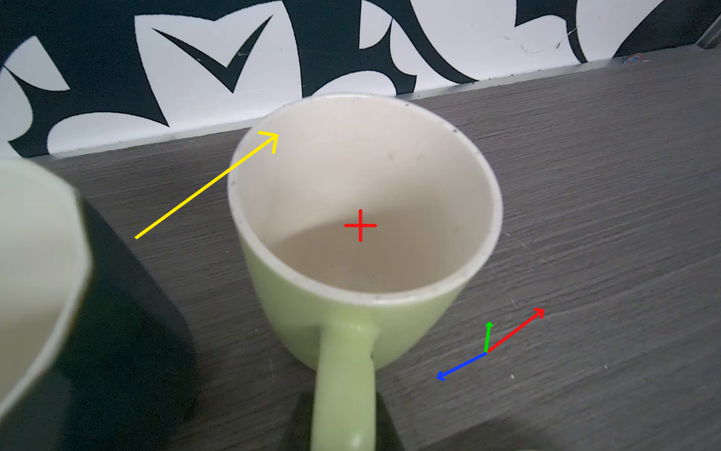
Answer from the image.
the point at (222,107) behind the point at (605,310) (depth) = 0.077 metres
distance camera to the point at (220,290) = 0.183 metres
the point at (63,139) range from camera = 0.248 metres
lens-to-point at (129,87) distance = 0.241 metres
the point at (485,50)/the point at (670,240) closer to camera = The point at (670,240)
